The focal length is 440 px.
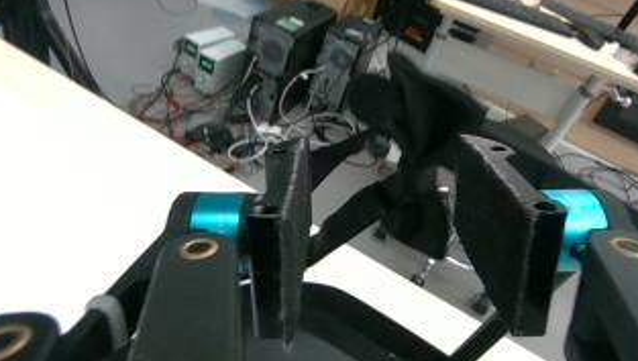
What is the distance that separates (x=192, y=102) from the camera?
1.596 metres

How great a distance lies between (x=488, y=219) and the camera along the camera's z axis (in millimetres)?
90

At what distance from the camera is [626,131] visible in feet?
6.995

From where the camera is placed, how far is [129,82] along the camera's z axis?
1594 millimetres

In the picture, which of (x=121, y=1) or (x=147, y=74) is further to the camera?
(x=121, y=1)

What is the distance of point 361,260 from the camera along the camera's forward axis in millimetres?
401

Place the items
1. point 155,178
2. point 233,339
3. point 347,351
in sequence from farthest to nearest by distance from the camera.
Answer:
point 155,178 > point 347,351 > point 233,339

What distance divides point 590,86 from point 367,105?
1.675 meters

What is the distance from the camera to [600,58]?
46.11 inches

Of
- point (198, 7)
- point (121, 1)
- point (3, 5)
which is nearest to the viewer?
point (3, 5)

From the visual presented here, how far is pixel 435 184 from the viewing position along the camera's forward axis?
0.617 feet

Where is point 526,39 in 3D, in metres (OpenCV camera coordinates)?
(0.553, -0.374, 1.133)

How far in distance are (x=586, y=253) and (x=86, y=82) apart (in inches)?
55.90

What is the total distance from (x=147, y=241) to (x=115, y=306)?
0.278 meters

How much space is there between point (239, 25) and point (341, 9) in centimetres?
53.6

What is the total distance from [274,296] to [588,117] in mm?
2529

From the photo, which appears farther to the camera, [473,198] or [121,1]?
[121,1]

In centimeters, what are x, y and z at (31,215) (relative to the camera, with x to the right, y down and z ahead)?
(-20.0, 2.4, 31.7)

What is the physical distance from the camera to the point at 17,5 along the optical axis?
1.173 m

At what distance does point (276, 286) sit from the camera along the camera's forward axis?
0.080 metres

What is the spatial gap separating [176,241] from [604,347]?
6.7 cm

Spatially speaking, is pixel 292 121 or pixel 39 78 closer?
pixel 39 78

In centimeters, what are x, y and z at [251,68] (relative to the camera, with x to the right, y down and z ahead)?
(-23.4, -39.3, 154.3)
